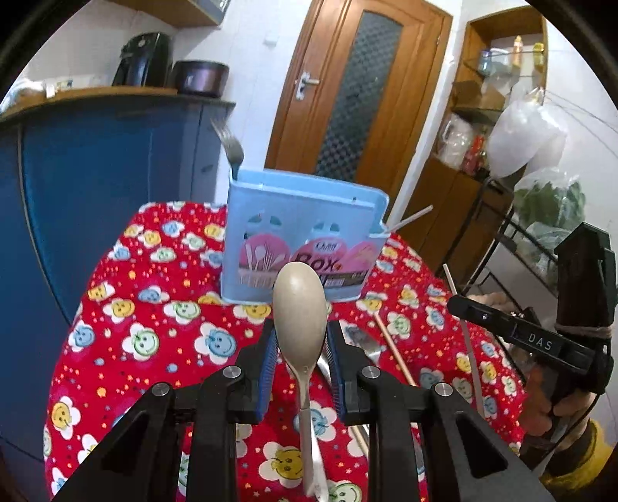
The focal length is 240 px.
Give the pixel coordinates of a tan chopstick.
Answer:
[395,354]

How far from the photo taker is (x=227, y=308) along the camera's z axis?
0.23 meters

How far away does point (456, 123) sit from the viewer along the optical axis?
0.99 metres

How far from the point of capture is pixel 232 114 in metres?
1.22

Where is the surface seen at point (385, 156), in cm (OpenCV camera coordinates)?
(47.3, -59.2, 135.8)

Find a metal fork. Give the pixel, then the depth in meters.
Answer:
(230,144), 0.218 meters

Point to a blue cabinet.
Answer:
(96,173)

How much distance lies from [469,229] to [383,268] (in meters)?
0.65

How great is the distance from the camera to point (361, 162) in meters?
1.38

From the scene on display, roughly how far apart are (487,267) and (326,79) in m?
1.23

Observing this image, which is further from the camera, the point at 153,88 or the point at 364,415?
the point at 153,88

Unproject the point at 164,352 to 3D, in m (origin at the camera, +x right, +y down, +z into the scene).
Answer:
(-0.129, 0.090, 0.172)

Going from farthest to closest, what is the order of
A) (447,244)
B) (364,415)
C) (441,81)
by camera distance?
(441,81) > (447,244) > (364,415)

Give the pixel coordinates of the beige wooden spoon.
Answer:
(299, 309)

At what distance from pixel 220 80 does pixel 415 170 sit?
1254 mm

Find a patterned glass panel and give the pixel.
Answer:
(359, 88)

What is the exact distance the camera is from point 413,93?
3.713ft

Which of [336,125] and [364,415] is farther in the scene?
[336,125]

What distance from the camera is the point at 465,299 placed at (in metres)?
0.18

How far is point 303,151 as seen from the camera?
4.389 ft

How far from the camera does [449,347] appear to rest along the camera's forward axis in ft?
0.88

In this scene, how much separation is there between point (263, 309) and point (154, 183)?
0.72m
